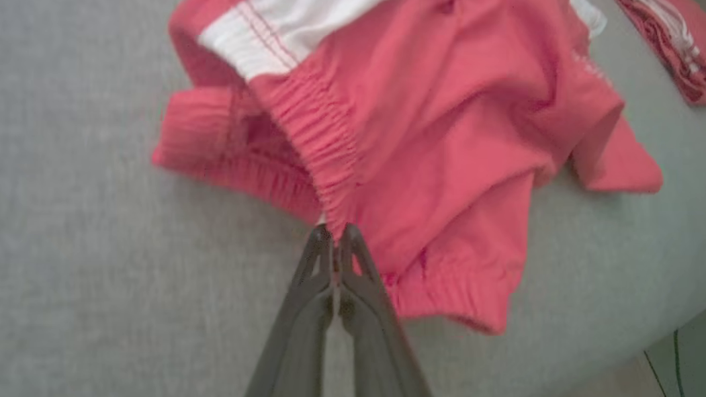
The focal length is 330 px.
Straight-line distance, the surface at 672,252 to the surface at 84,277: 35 centimetres.
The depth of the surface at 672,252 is 24 centimetres.
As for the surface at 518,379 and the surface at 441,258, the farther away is the surface at 518,379.
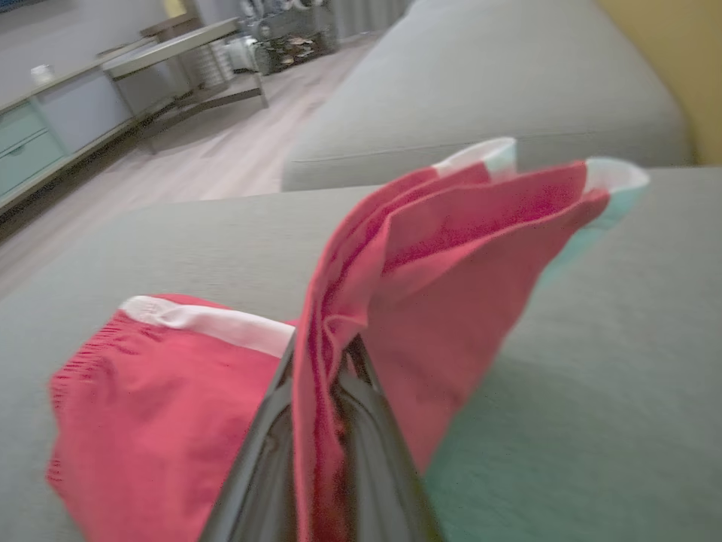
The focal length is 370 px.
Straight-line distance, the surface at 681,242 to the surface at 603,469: 16 centimetres.
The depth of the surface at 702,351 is 18 centimetres.
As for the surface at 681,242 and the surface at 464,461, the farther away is the surface at 681,242.
